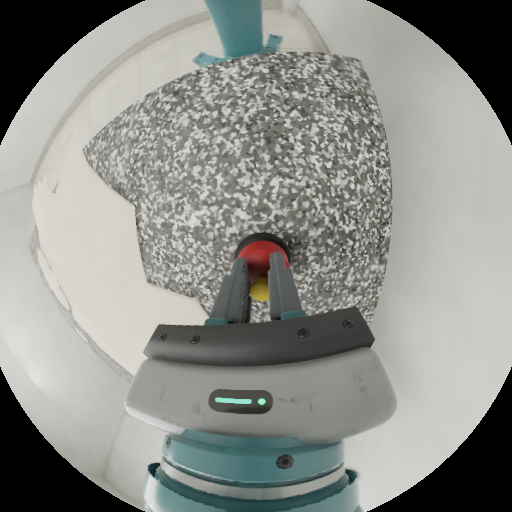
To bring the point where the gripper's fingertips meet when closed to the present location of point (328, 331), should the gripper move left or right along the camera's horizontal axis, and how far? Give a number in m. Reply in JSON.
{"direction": "right", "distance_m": 0.023}

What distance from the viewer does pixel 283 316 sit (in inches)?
2.99

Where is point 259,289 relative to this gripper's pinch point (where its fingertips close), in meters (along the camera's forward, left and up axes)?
(-0.014, 0.001, -0.017)

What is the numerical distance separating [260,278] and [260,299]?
1.9 cm

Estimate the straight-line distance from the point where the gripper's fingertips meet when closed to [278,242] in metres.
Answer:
0.040

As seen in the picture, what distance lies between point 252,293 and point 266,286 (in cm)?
1.4

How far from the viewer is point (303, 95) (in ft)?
0.370

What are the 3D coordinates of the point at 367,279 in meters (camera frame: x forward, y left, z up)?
(0.207, -0.163, -0.034)

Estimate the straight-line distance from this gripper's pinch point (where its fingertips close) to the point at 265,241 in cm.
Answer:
3.3

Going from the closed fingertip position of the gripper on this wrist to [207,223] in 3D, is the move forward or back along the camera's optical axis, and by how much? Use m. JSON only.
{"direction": "forward", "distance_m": 0.029}

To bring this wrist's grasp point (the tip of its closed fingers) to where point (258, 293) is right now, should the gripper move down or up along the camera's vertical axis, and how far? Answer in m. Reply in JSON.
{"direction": "down", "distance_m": 0.021}

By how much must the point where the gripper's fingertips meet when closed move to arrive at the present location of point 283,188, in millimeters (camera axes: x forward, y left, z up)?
(9, -25, 81)

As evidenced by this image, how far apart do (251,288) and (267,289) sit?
0.044 ft

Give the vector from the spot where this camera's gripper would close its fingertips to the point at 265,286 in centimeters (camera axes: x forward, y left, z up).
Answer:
(-1.6, -0.4, -1.4)

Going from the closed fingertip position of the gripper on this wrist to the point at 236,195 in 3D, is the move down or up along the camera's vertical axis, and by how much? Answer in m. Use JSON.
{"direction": "up", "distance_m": 0.075}

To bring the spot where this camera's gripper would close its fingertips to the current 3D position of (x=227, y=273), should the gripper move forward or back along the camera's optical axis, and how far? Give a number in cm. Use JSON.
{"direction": "forward", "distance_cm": 5.7}

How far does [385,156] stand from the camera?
13.2cm

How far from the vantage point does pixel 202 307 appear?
0.788ft

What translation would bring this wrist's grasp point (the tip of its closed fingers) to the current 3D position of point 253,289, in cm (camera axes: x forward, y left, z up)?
(-1.4, 0.6, -1.7)

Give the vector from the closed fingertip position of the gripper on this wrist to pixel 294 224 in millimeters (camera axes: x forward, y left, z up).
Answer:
(25, -38, 46)
